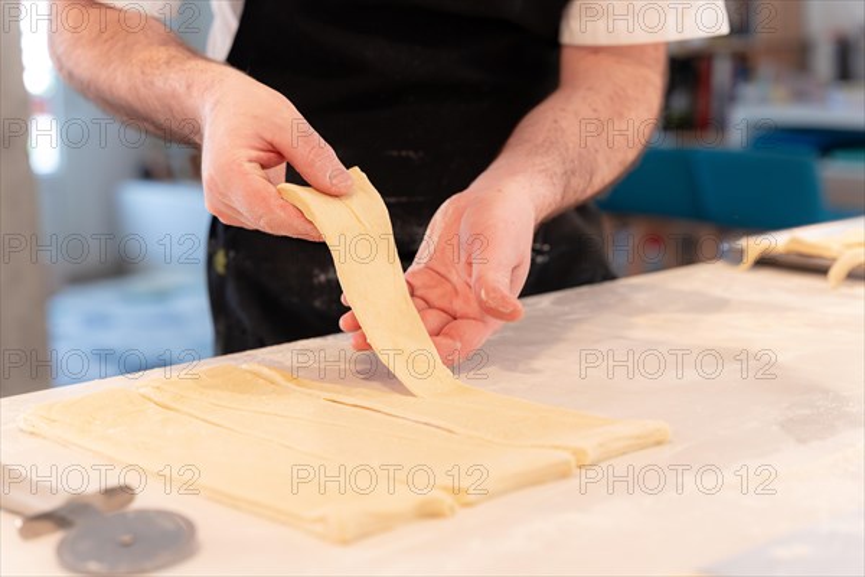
1. distance from camera to the dough on table at <342, 420>? Measure in metres.
around 1.45 metres
2. how long is the thing, the dough on table at <342, 420>
Measure in metres.
around 0.48 metres
